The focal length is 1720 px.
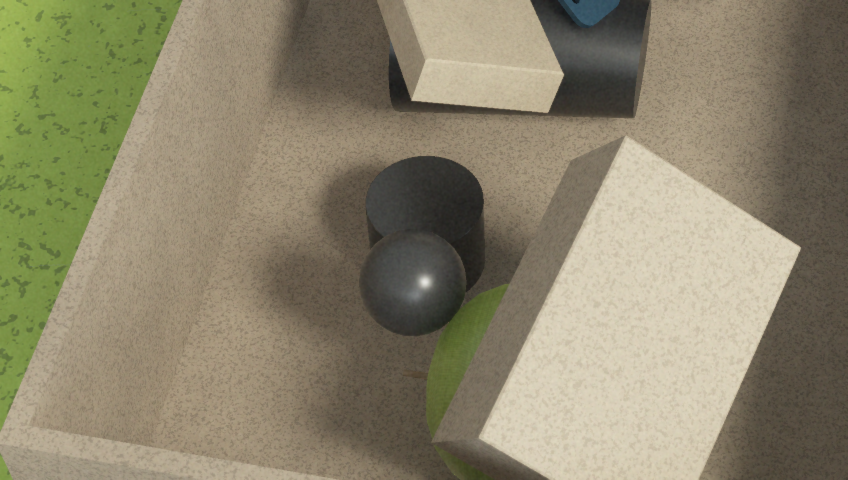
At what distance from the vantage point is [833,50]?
0.79 meters

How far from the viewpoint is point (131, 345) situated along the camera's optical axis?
64.1cm

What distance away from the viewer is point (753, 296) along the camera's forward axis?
577 millimetres

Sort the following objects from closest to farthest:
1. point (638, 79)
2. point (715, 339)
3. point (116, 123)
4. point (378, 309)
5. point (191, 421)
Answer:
point (715, 339), point (378, 309), point (191, 421), point (638, 79), point (116, 123)

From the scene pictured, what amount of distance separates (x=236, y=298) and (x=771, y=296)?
244 millimetres

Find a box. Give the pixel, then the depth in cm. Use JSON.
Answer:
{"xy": [619, 328], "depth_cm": 55.8}

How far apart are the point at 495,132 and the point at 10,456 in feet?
0.98

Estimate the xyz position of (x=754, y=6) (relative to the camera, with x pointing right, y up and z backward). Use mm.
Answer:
(157, 111, -813)

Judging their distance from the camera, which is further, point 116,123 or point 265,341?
point 116,123

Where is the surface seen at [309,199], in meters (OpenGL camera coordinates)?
(-0.050, 0.018, -0.754)

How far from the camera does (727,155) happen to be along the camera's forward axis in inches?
29.86

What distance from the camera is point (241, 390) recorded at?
695mm

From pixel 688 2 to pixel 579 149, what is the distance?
106 mm

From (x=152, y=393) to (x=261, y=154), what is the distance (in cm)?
14.2

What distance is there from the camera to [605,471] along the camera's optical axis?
549 mm

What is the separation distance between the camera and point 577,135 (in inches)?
30.29

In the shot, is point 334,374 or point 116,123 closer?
point 334,374

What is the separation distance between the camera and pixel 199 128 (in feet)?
2.25
